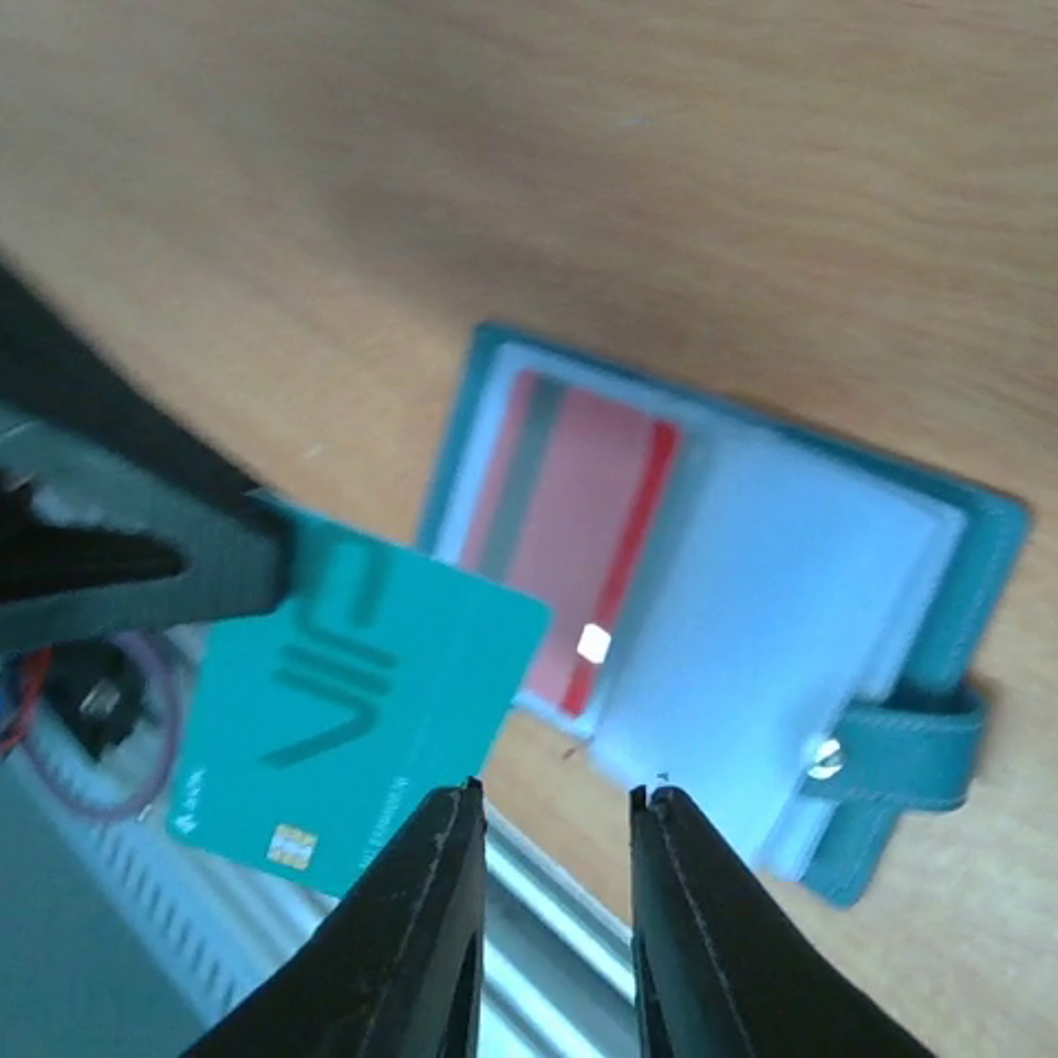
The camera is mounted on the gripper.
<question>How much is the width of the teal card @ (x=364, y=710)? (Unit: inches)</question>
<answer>Side to side, the width of the teal card @ (x=364, y=710) is about 2.1 inches.</answer>
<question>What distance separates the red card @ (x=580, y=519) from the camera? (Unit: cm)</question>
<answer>The red card @ (x=580, y=519) lies at roughly 23.4 centimeters from the camera.</answer>
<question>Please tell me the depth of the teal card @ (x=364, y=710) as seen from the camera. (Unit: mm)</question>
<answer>Relative to the camera, the teal card @ (x=364, y=710) sits at a depth of 154 millimeters.</answer>
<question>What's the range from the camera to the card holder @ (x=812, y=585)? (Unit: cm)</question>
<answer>In this image, the depth of the card holder @ (x=812, y=585) is roughly 19.5 centimeters.</answer>
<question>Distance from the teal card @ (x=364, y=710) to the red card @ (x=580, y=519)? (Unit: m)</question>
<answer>Going straight from the red card @ (x=580, y=519) to the teal card @ (x=364, y=710) covers 0.097 meters.</answer>
